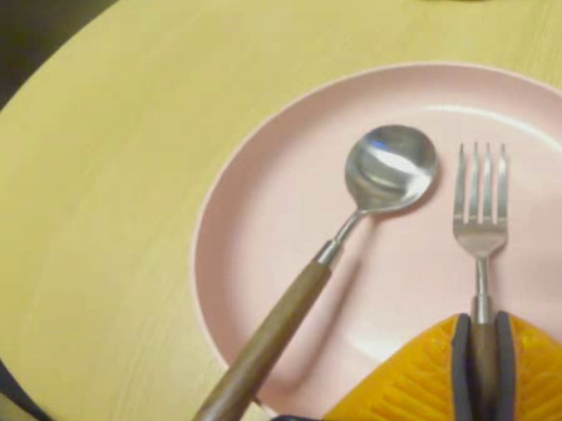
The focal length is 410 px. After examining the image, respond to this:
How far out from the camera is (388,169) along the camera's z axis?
0.196 metres

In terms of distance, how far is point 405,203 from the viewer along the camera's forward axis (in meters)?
0.189

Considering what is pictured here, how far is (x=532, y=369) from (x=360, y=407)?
49 millimetres

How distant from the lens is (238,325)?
0.177 meters

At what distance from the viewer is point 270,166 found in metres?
0.217

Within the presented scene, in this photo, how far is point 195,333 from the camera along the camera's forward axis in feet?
0.682

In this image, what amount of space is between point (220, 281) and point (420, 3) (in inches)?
11.25

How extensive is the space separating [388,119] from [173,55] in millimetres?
251

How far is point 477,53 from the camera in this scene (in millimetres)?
237

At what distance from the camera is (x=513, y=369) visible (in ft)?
0.303

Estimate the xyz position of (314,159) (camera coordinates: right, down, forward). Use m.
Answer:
(0.018, -0.031, 0.220)

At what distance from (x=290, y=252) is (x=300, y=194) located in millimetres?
35

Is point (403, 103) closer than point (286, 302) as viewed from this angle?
No

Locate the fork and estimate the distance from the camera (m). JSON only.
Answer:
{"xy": [479, 217], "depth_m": 0.170}

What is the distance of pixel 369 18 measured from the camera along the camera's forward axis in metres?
0.295

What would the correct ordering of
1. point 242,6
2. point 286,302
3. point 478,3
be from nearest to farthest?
1. point 286,302
2. point 478,3
3. point 242,6

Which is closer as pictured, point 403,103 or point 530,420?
point 530,420

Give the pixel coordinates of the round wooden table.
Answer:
(104, 104)

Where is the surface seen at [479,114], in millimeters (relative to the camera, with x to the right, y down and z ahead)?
(105, -60, 196)
